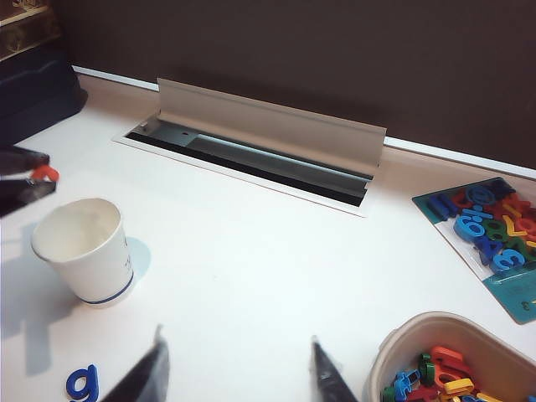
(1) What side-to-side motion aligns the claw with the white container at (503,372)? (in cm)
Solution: right by 17.7
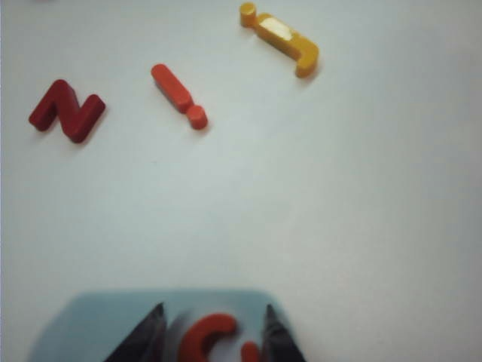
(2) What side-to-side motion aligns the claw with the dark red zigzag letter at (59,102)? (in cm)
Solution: left by 6.5
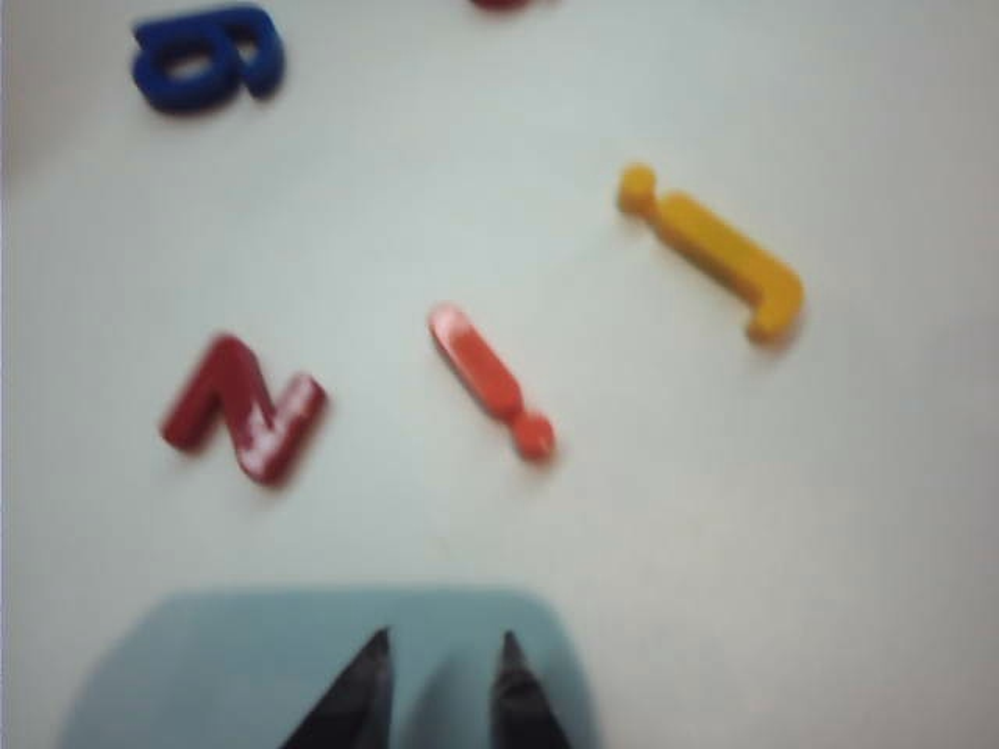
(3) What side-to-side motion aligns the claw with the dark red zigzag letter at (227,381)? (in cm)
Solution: left by 4.2
